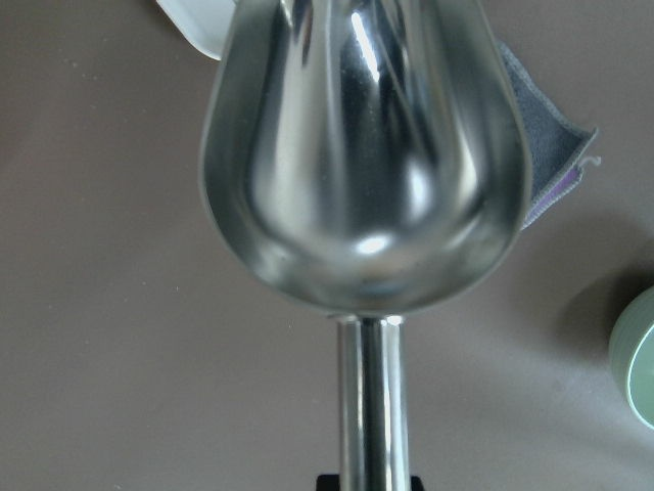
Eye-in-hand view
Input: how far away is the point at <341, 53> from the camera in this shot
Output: 113 mm
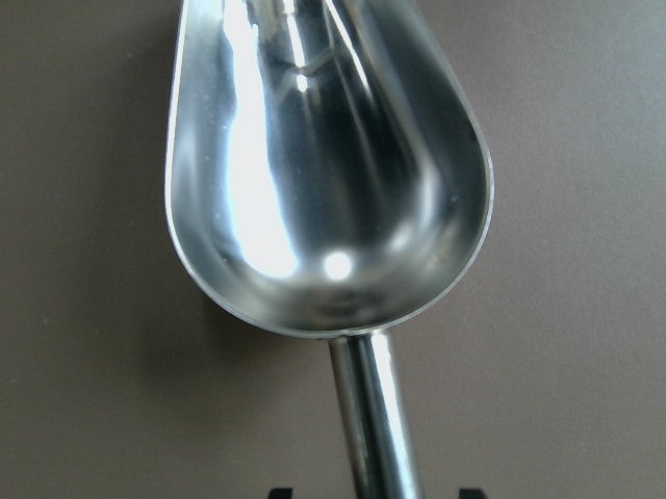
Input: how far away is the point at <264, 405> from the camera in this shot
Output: 178 mm
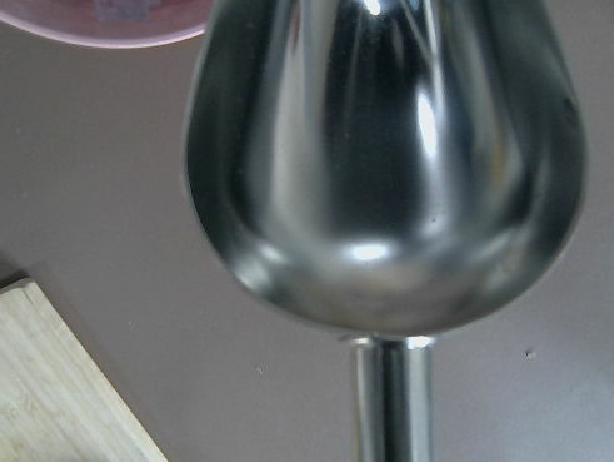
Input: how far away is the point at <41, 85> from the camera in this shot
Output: 336 mm
